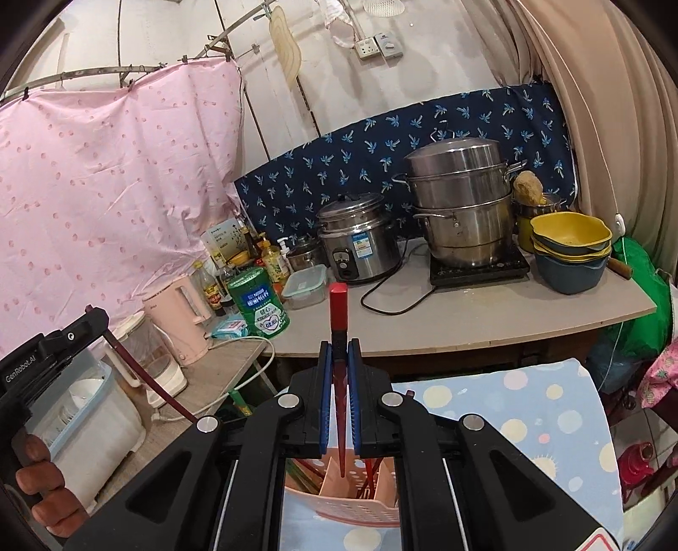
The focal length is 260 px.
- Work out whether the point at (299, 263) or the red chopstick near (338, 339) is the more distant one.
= point at (299, 263)
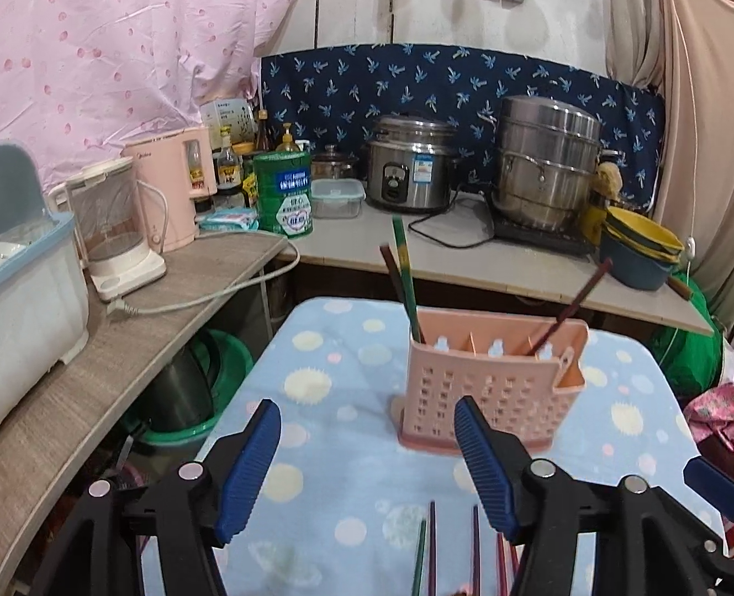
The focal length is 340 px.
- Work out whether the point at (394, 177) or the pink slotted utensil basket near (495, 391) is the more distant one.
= point at (394, 177)
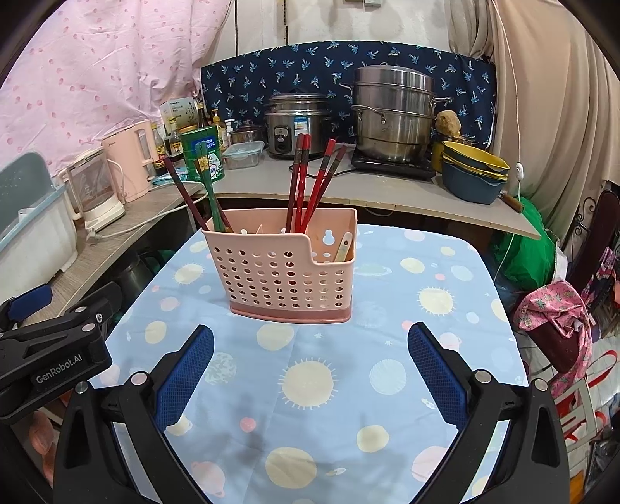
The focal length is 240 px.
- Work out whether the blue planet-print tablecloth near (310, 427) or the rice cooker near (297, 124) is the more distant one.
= rice cooker
